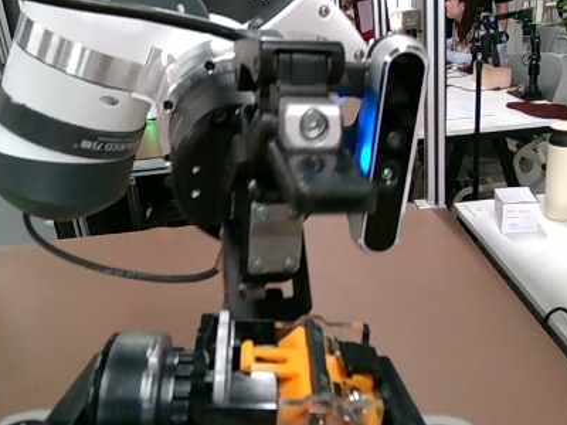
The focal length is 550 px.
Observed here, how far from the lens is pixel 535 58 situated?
2.186 m

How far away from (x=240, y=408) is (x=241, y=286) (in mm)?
165

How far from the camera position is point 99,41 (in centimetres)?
28.6

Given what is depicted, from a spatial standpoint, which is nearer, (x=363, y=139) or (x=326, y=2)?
(x=363, y=139)

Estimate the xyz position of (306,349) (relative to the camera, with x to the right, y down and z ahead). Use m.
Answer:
(0.006, 0.033, 0.135)

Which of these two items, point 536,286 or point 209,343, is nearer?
point 209,343

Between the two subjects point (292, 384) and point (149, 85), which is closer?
point (292, 384)

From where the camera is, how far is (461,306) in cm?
92.9

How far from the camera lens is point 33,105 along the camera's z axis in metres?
0.303

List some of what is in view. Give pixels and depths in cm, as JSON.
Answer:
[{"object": "switch", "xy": [316, 411], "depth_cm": 12.2}]

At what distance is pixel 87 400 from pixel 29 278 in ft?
3.771

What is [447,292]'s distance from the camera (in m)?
0.973

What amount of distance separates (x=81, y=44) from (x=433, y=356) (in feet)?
2.293

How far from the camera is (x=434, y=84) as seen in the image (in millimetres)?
1188

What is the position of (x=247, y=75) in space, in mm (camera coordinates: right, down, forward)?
(-16, -61, 242)

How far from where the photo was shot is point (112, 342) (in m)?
0.140

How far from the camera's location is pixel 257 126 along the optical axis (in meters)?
0.224

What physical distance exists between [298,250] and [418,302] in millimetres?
734
